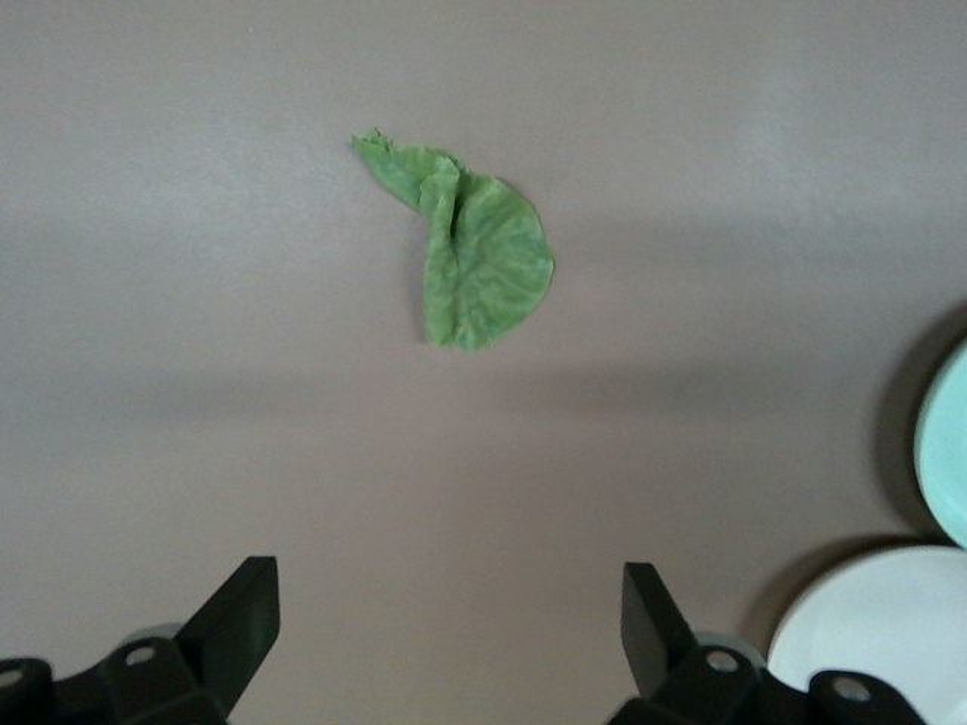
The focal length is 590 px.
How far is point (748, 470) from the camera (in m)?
0.41
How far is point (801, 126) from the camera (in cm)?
35.2
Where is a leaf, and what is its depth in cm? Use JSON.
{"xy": [488, 268], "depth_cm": 36.8}
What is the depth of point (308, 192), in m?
0.36
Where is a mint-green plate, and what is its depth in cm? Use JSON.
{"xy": [942, 423], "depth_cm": 38.8}
